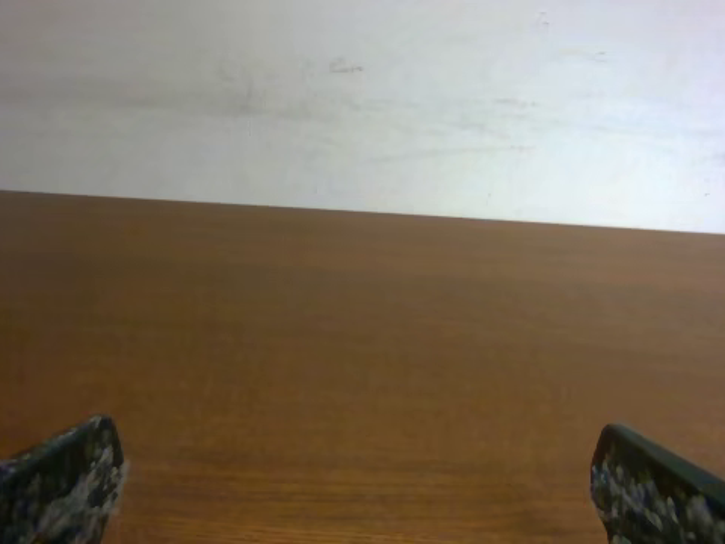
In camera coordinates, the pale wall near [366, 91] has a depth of 22 inches.
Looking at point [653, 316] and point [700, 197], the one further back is point [700, 197].
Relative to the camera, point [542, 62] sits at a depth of 21 inches.
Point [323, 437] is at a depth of 12 inches.
